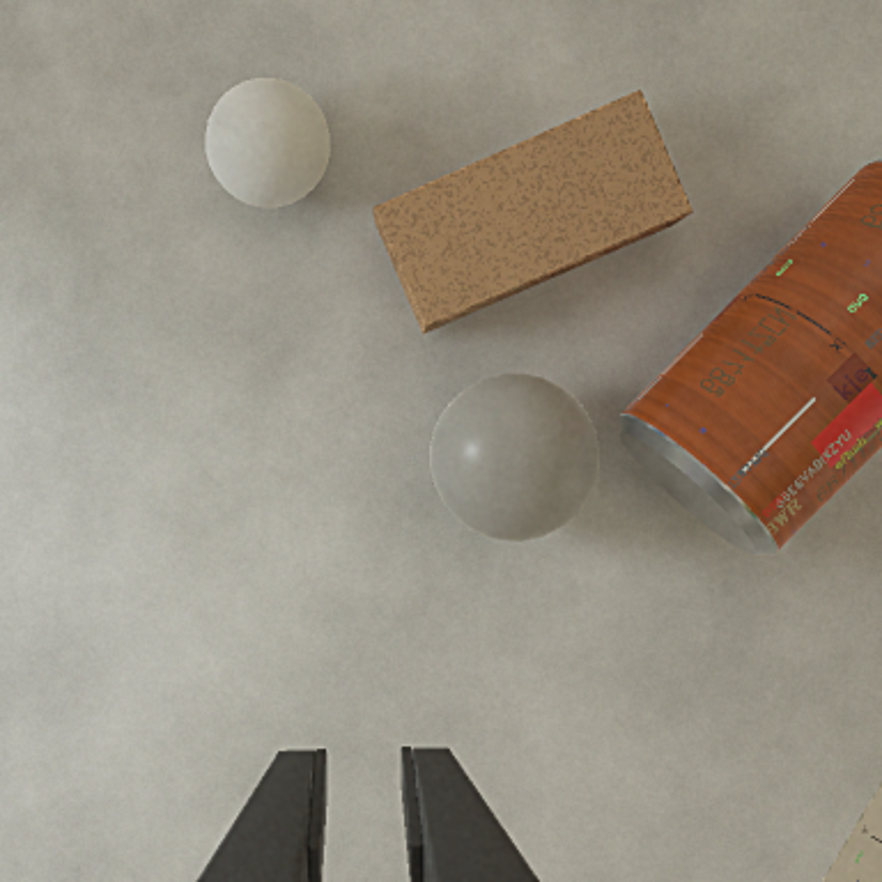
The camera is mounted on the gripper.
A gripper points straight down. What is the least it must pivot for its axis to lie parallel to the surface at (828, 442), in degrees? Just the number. 70
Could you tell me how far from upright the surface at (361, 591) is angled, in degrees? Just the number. 90
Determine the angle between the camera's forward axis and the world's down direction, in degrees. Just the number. 3
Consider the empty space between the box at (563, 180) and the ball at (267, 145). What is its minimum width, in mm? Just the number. 21
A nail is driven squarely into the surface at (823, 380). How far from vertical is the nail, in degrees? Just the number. 6
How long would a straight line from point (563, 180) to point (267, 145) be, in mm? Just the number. 100
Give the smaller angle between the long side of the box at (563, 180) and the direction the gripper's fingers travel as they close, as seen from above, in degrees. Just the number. 22
